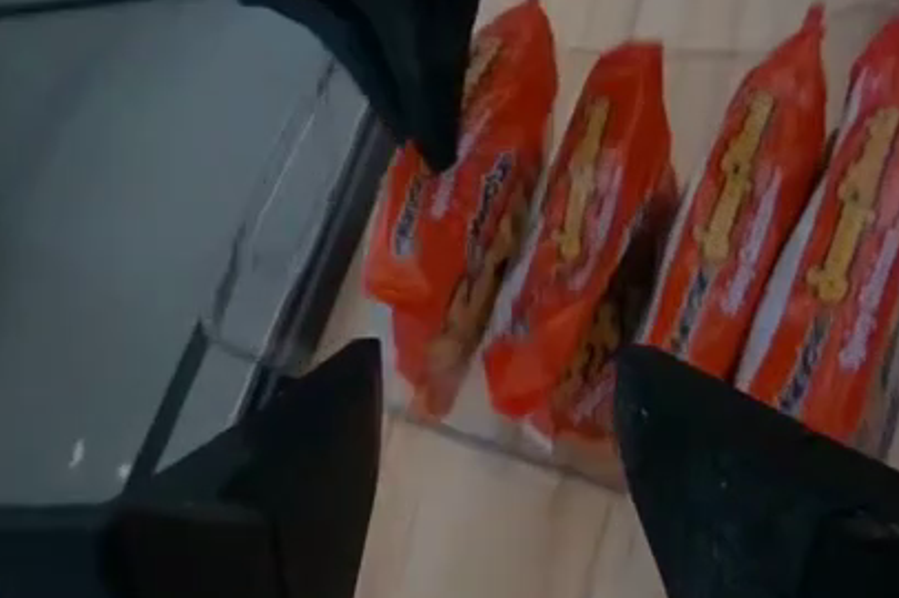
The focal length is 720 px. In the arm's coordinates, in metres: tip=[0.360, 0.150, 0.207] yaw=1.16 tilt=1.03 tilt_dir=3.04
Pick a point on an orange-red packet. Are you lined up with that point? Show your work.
Orange-red packet: pixel (747, 198)
Going straight down, the gripper lands at: (729, 593)
Error right in the picture ≈ 0.042 m
Error up in the picture ≈ 0.087 m
Picture right, in the arm's axes = (cos(yaw), sin(yaw)) = (cos(1.16), sin(1.16)) = (0.399, 0.917)
Picture up, in the arm's axes = (-sin(yaw), cos(yaw)) = (-0.917, 0.399)
Move = error right × picture right + error up × picture up = 0.042 × (0.399, 0.917) + 0.087 × (-0.917, 0.399) = (-0.063, 0.073) m
Target = tip + move = (0.360, 0.150) + (-0.063, 0.073) = (0.297, 0.223) m
Length of the move = √((-0.063)² + 0.073²) = 0.096 m
Lined up (within 0.02 m)? 0.096 ≥ 0.02, so no
